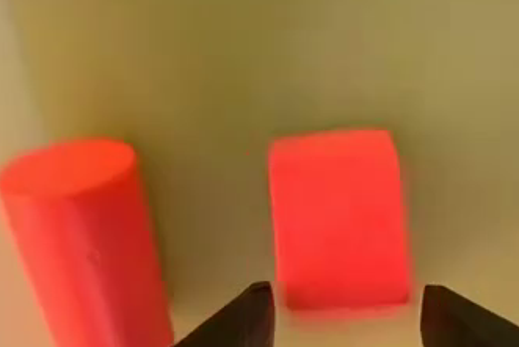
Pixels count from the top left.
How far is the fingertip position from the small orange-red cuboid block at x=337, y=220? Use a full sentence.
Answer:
Right now, the small orange-red cuboid block at x=337, y=220 is 2.0 centimeters from the gripper tips.
